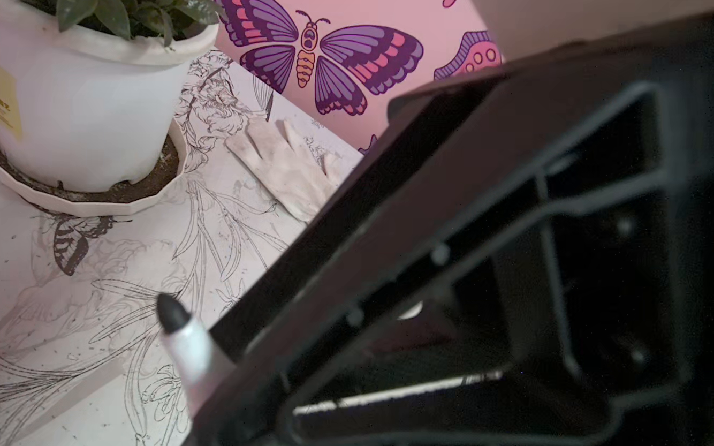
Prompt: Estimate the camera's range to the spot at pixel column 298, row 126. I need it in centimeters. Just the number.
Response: 51.2

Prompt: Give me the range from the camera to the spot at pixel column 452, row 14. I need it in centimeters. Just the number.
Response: 49.6

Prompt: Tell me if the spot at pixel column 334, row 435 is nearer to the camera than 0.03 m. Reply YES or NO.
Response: NO.

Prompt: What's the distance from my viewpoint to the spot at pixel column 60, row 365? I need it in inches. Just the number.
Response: 7.6

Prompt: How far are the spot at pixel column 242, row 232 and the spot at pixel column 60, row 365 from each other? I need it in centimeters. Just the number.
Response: 18.0

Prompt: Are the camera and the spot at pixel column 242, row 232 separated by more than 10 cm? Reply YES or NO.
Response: YES.

